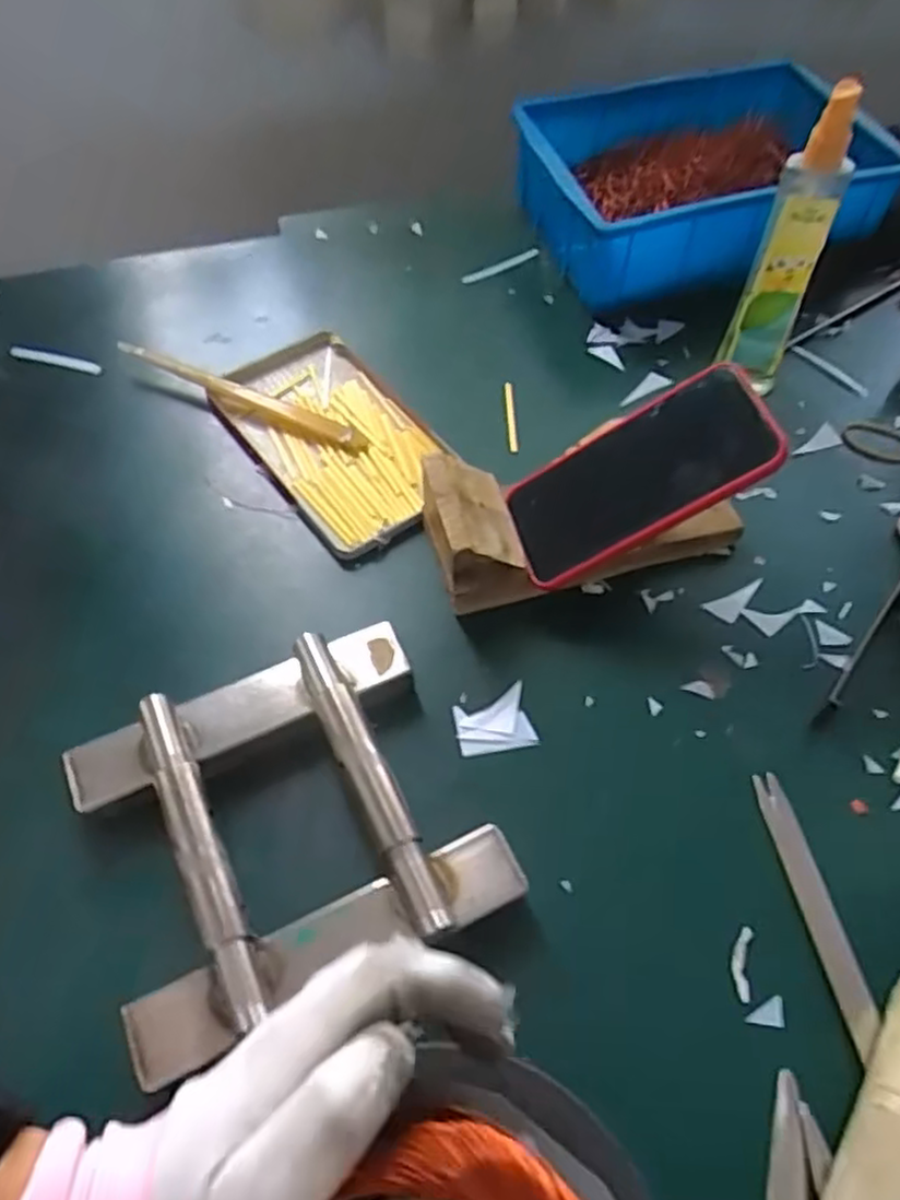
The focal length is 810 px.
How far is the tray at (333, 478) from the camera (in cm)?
60.5
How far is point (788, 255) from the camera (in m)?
0.536
